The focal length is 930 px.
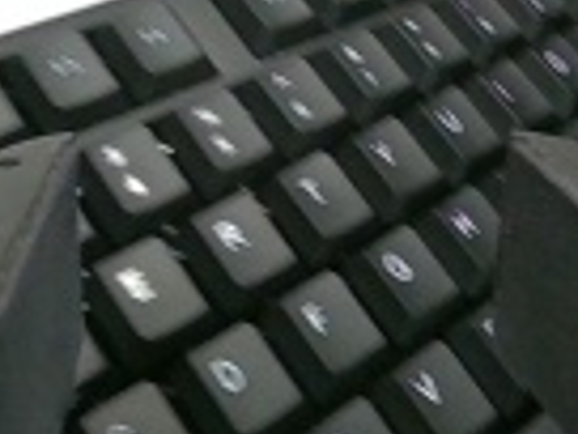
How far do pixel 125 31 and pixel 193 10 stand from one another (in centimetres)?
1.8

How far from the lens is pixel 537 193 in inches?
3.80

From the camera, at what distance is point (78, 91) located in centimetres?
15.2

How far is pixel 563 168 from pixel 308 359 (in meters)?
0.06

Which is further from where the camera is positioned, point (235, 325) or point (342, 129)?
point (342, 129)

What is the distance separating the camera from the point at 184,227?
151 mm

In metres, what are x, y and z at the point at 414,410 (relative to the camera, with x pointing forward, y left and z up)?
(0.150, -0.019, -0.030)

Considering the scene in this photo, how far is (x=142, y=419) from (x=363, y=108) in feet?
0.25

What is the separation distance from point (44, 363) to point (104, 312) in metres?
0.06

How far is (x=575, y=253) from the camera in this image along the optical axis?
0.09 m

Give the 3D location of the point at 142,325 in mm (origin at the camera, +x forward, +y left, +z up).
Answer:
(138, 22, -16)

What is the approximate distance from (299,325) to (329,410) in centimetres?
1.4

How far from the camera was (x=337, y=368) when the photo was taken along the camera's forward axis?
14.7 centimetres

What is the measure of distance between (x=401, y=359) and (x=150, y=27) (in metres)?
0.07

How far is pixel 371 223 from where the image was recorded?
6.50 inches

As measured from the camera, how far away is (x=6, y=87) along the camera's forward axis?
15.4 cm

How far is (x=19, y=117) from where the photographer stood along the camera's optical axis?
14.7 cm

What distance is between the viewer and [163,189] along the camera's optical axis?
0.15 meters

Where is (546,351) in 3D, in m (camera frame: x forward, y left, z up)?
(0.098, -0.026, -0.013)
